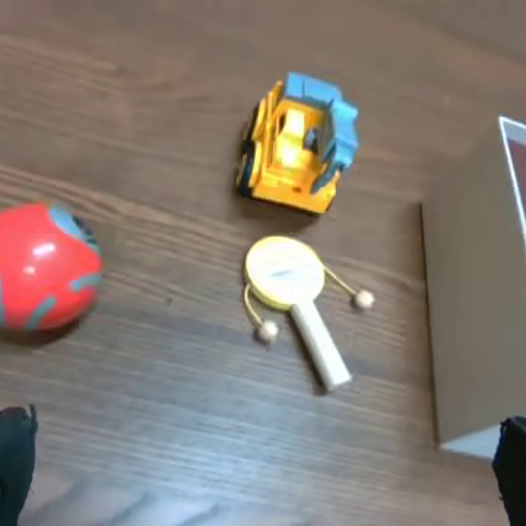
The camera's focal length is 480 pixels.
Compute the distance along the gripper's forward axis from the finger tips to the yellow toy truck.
22.0 cm
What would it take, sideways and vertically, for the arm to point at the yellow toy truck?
Right: 1.9 cm, then up: 1.1 cm
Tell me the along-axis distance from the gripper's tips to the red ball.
10.8 cm
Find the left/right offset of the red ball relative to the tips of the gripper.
Left: 9.9 cm
